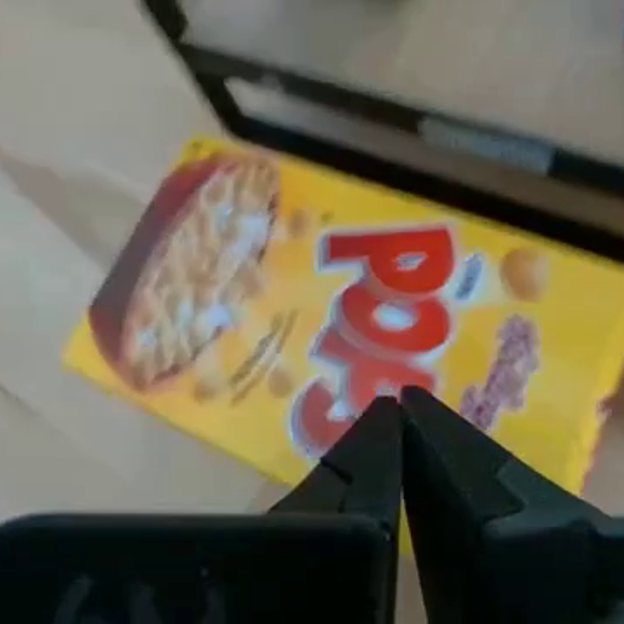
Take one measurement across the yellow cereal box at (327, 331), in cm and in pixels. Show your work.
True size ≈ 12.4 cm
Edge pixels: (116, 261), (600, 422)
Size in pixels = sqrt((600 - 116)^2 + (422 - 261)^2) = 510 px
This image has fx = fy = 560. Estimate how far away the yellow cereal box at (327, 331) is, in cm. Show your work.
Depth = focal length * true size / size in pixels = 560 * 12.4 / 510 = 13.6 cm
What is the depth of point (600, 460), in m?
0.147
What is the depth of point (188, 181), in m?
0.154
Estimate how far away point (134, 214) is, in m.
0.208
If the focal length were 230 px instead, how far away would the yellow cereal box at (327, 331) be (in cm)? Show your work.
Depth = focal length * true size / size in pixels = 230 * 12.4 / 510 = 5.6 cm
